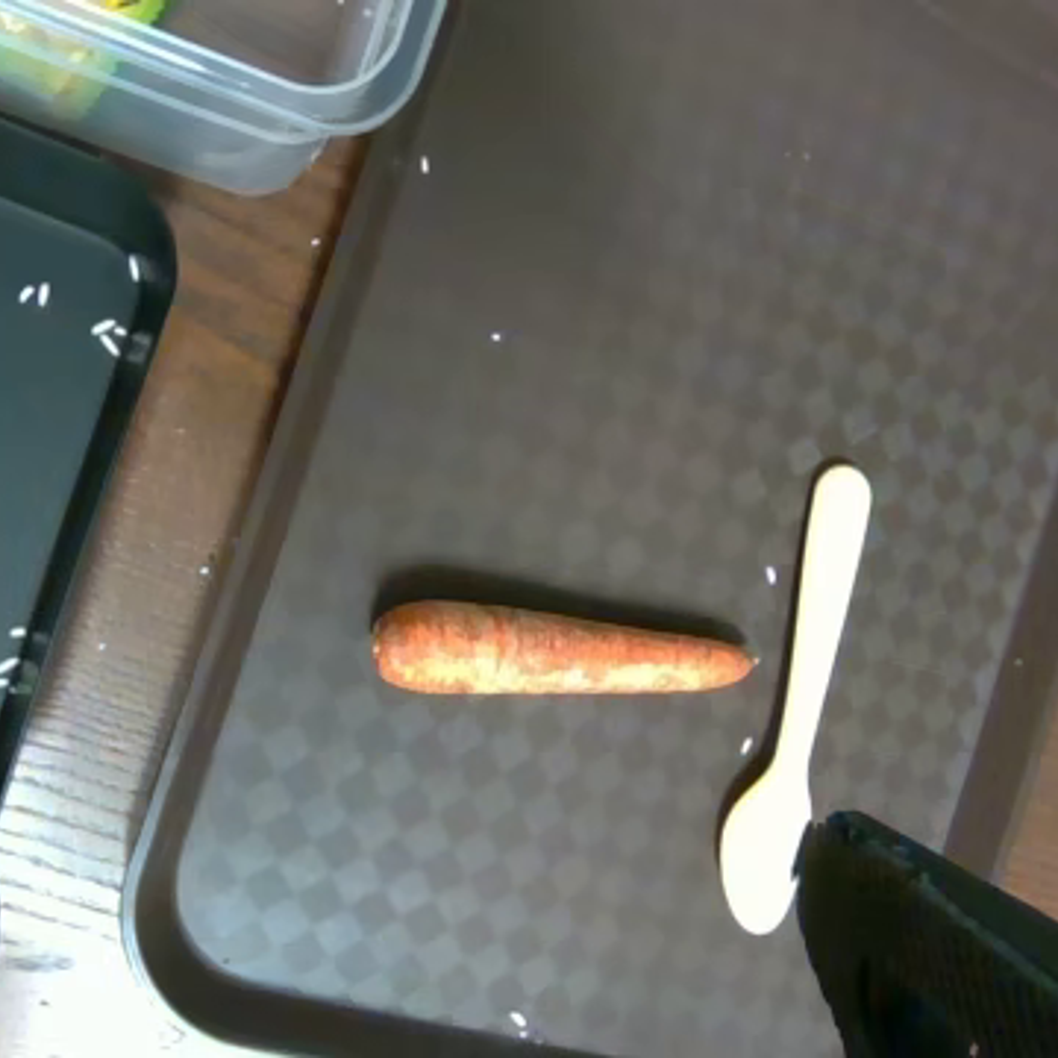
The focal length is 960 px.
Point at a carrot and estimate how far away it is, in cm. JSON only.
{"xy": [456, 648], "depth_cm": 28.3}
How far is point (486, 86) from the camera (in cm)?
29.7
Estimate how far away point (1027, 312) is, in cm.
35.1
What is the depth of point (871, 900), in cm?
8.3
